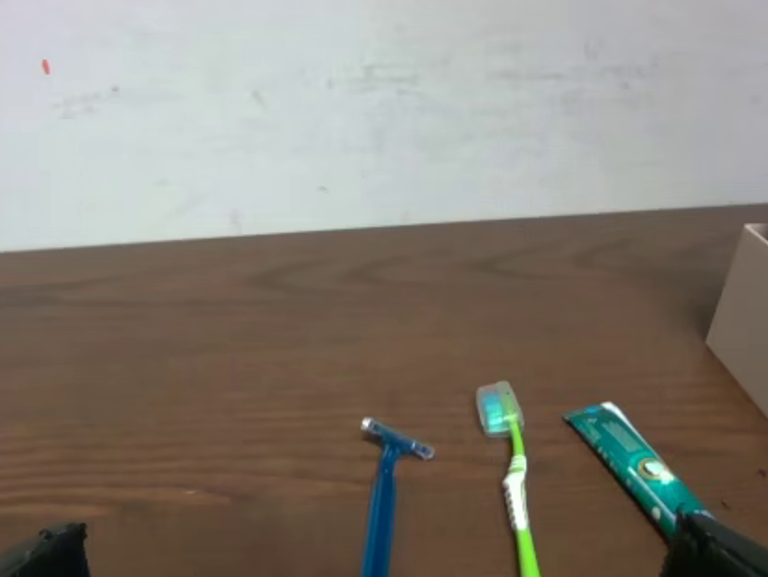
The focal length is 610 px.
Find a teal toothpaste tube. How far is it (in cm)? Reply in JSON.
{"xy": [603, 425], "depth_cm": 34.7}
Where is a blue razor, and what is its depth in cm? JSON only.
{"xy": [400, 445], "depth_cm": 34.9}
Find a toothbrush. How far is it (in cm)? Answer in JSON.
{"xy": [499, 410], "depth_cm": 35.9}
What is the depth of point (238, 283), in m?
0.527
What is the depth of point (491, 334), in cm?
45.3
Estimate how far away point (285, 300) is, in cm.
50.0
